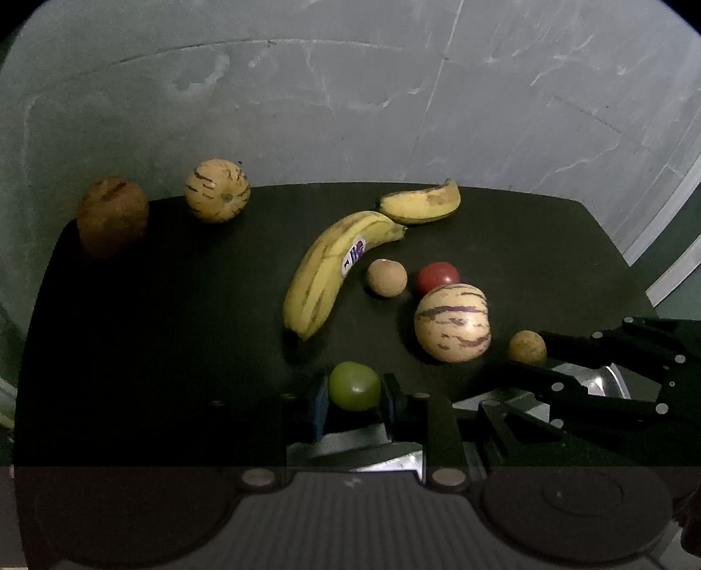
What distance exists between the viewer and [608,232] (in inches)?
21.68

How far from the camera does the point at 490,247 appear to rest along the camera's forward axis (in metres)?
0.29

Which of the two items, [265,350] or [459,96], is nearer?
[265,350]

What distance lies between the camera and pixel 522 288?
0.892ft

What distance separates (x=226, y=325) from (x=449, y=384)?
0.502ft

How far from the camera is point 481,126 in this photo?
288mm

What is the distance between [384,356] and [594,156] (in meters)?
0.45

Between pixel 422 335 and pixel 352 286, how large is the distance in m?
0.07

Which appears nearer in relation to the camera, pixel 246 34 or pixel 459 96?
pixel 246 34

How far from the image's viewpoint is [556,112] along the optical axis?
278 millimetres

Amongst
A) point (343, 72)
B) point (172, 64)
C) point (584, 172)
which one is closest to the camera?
point (172, 64)

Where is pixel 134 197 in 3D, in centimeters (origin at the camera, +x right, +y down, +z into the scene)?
(-16.4, -7.8, 19.7)

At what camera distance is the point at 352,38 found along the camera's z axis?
0.632 ft

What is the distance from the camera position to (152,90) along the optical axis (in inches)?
7.03

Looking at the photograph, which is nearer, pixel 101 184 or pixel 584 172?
pixel 101 184

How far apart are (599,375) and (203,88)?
40.8 centimetres

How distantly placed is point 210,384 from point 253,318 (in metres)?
0.05

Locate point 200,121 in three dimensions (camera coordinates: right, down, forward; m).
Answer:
(-0.125, -0.148, 0.218)

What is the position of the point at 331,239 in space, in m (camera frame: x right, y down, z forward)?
(-0.014, -0.040, 0.214)

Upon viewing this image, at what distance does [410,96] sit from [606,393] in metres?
0.32

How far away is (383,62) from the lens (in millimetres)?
215

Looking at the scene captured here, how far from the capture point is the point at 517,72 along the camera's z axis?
9.20 inches

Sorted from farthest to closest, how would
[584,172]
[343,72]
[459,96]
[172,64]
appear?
[584,172] > [459,96] > [343,72] > [172,64]
